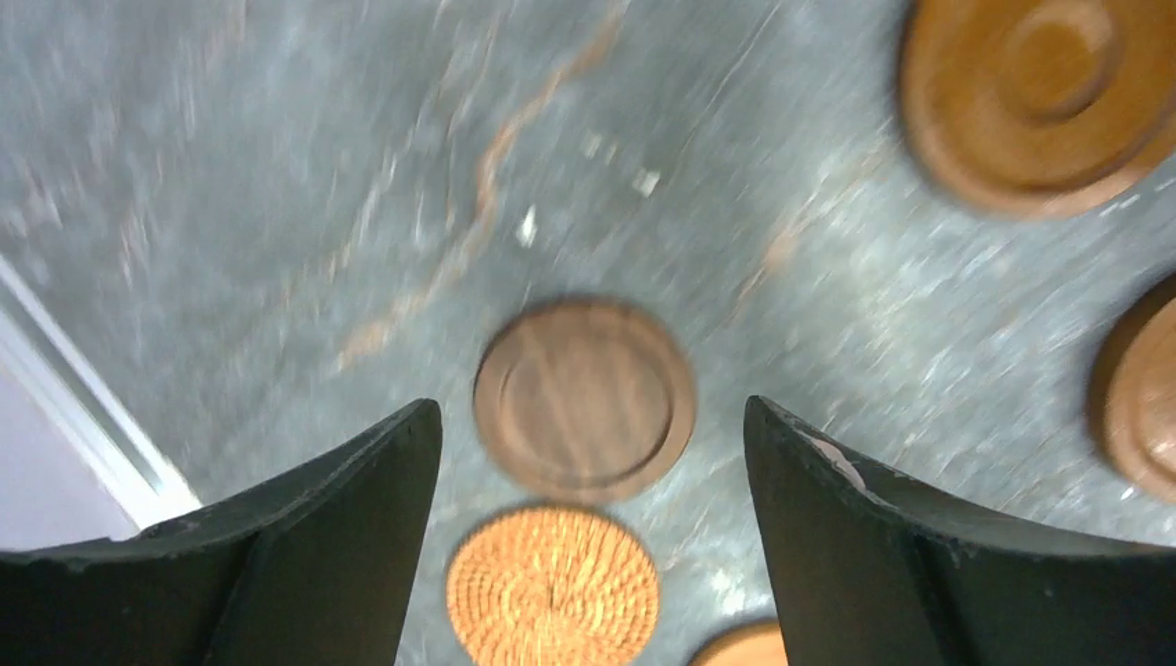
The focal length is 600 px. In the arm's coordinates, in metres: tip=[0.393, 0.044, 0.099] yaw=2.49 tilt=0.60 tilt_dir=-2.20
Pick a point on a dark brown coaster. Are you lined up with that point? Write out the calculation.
Dark brown coaster: at (584, 398)
Going straight down, the gripper lands at: (594, 320)
Error right in the picture ≈ -0.005 m
Error up in the picture ≈ -0.034 m
Picture right, in the arm's axes = (cos(yaw), sin(yaw)) = (cos(2.49), sin(2.49)) = (-0.795, 0.606)
Picture up, in the arm's axes = (-sin(yaw), cos(yaw)) = (-0.606, -0.795)
Move = error right × picture right + error up × picture up = -0.005 × (-0.795, 0.606) + (-0.034) × (-0.606, -0.795) = (0.025, 0.024) m
Target = tip + move = (0.393, 0.044) + (0.025, 0.024) = (0.418, 0.068) m
Distance to move = √(0.025² + 0.024²) = 0.035 m
Lined up (within 0.02 m)? 0.035 ≥ 0.02, so no
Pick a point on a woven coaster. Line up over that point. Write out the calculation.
Woven coaster: at (552, 587)
Going straight down, the gripper lands at: (594, 320)
Error right in the picture ≈ -0.020 m
Error up in the picture ≈ -0.124 m
Picture right, in the arm's axes = (cos(yaw), sin(yaw)) = (cos(2.49), sin(2.49)) = (-0.795, 0.606)
Picture up, in the arm's axes = (-sin(yaw), cos(yaw)) = (-0.606, -0.795)
Move = error right × picture right + error up × picture up = -0.020 × (-0.795, 0.606) + (-0.124) × (-0.606, -0.795) = (0.091, 0.086) m
Target = tip + move = (0.393, 0.044) + (0.091, 0.086) = (0.484, 0.130) m
Distance to move = √(0.091² + 0.086²) = 0.125 m
Lined up to begin with (within 0.02 m)? 0.125 ≥ 0.02, so no
